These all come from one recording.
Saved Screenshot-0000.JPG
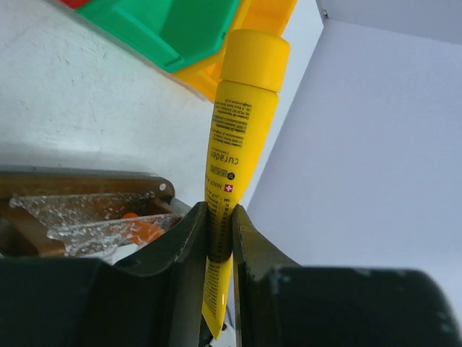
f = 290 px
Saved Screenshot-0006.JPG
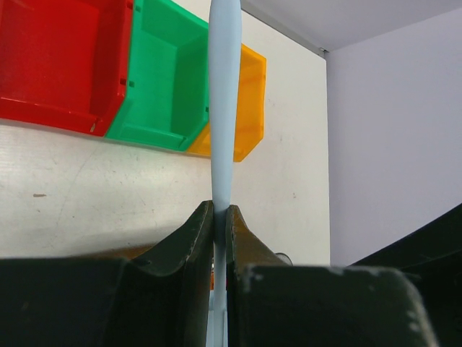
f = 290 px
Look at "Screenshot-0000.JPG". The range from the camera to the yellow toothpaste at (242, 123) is 12 cm.
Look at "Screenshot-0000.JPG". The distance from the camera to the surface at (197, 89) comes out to 37 cm.
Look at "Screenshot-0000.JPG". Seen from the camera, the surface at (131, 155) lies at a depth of 37 cm.
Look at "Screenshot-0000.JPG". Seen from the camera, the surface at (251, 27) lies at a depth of 42 cm.
